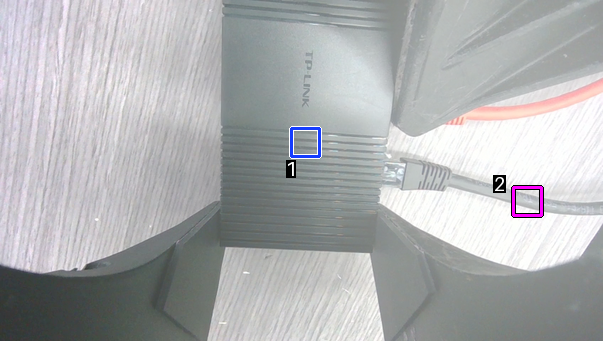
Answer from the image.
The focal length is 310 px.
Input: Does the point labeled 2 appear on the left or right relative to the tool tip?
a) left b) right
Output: b) right
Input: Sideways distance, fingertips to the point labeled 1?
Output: 0.5 cm to the right.
